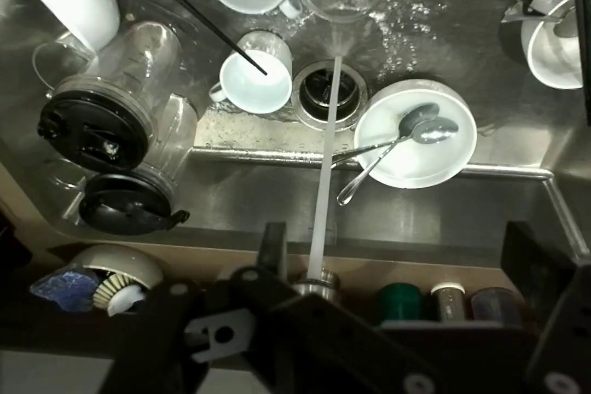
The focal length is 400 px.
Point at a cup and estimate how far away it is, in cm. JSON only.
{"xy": [257, 92], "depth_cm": 52.3}
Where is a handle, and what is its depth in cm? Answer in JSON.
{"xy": [347, 192], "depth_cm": 61.2}
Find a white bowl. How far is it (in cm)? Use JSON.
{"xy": [418, 166], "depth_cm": 61.1}
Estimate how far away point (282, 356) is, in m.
0.097
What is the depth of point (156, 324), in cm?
9.4
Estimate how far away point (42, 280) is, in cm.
51.0
